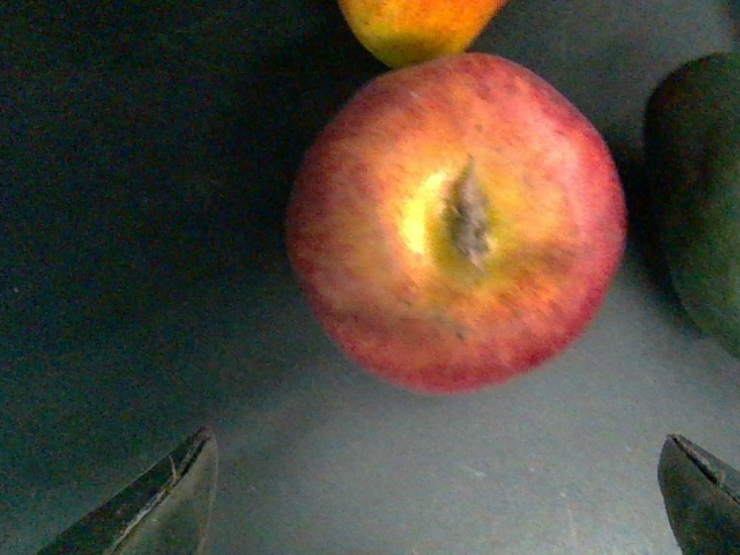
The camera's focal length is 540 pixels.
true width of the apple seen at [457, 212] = 6.6cm.
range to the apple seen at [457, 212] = 9.6cm.
